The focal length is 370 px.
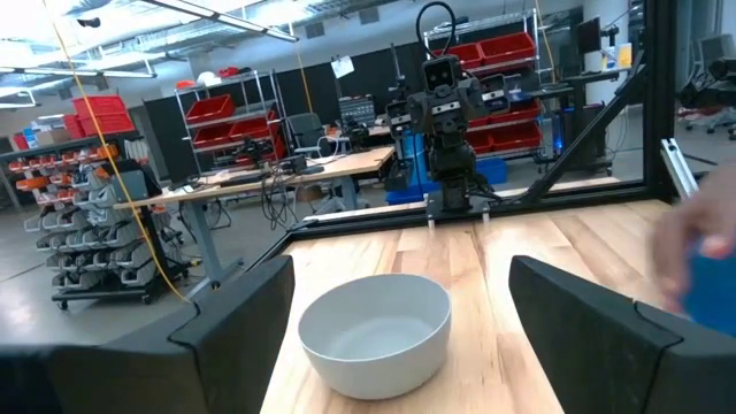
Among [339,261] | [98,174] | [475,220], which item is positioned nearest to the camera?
[339,261]

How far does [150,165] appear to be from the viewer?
8.190ft

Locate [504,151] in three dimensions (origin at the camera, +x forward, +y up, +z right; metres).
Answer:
(3.729, 0.593, 1.337)

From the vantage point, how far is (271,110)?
352.6 centimetres

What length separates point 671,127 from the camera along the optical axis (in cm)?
65.2

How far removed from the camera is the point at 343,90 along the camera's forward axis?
3917 millimetres

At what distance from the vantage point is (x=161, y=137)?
390.4 cm

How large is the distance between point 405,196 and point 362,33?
276.6 cm

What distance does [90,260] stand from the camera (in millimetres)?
2501

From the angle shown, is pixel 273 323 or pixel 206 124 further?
pixel 206 124

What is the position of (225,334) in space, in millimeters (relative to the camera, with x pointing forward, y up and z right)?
(66, -22, -26)

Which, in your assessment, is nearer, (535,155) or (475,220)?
(475,220)

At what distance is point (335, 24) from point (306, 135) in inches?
68.22

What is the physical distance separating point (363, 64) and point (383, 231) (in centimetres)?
347.2

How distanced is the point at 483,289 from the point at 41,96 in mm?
5667

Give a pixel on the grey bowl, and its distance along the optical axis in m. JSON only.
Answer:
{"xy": [374, 334], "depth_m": 0.444}

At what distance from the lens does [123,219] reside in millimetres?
2451

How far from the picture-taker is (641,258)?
1.650 ft
